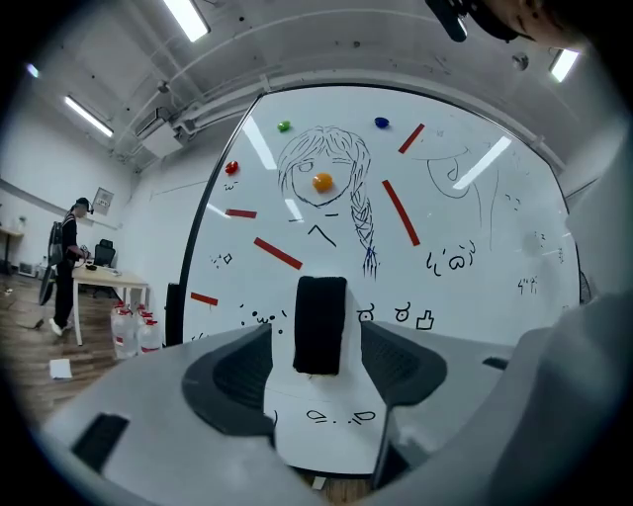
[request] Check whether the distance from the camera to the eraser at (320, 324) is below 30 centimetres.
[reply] Yes
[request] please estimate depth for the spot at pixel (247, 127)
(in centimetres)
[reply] Approximately 27.6 centimetres.
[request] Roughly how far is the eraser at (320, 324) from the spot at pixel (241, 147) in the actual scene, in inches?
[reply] Roughly 14.2 inches in a straight line.
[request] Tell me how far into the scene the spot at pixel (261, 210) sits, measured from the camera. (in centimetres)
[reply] The spot at pixel (261, 210) sits about 21.8 centimetres away.
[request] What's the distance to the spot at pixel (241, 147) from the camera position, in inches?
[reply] Close to 10.3 inches.
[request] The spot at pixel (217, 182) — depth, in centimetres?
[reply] Roughly 24.8 centimetres.
